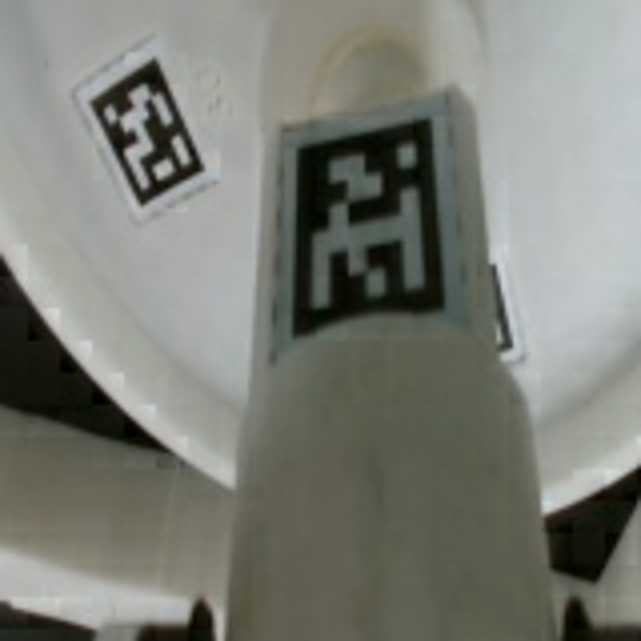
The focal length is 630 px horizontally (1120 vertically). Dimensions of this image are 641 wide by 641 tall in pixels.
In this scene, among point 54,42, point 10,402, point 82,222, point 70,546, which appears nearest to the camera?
point 54,42

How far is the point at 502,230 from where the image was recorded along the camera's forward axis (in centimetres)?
16.6

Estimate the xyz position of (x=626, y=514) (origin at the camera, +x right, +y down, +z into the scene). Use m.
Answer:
(0.103, 0.037, 0.209)

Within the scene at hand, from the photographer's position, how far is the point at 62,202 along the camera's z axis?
0.175m

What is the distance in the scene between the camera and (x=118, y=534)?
20.5 centimetres

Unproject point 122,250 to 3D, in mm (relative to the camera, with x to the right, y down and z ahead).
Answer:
(-56, -11, 184)

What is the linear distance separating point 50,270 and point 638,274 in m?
0.159

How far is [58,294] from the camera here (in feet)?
0.585

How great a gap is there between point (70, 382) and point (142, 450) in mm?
26

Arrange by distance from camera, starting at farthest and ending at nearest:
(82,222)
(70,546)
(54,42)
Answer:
1. (70,546)
2. (82,222)
3. (54,42)

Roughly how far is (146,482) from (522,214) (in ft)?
0.423

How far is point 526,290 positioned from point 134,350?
4.57 inches

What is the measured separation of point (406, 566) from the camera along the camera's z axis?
0.069m

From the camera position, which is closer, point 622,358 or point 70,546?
point 622,358

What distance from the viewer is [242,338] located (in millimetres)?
195

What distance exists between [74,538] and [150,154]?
7.9 cm

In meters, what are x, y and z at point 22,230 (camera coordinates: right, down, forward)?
(-0.077, -0.013, 0.169)

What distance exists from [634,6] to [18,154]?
149 mm

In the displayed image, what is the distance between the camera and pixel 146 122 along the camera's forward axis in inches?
6.46

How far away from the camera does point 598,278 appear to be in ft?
0.552

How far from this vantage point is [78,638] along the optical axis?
0.291m

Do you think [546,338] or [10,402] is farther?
[10,402]

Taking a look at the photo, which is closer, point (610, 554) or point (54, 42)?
point (54, 42)
